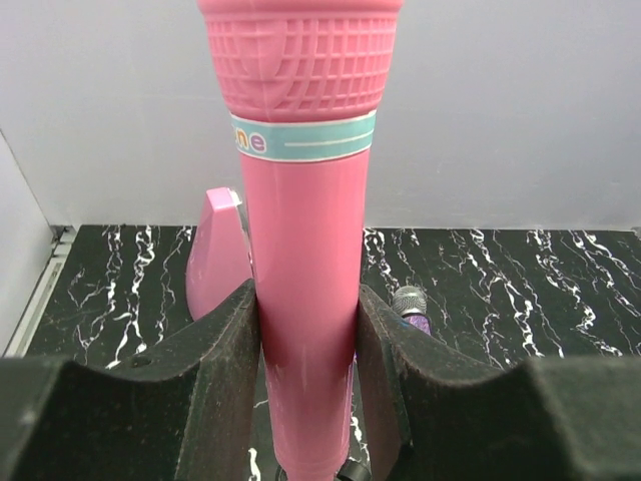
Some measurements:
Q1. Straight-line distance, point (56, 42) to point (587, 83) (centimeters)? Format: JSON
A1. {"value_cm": 74.3}

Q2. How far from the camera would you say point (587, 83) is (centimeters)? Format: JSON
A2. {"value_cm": 59.2}

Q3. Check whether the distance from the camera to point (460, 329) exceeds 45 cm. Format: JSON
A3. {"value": true}

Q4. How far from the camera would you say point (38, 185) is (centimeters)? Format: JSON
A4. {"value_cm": 61.0}

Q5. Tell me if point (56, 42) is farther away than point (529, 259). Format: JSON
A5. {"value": false}

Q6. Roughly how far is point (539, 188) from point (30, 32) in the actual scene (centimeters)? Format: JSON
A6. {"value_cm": 82.3}

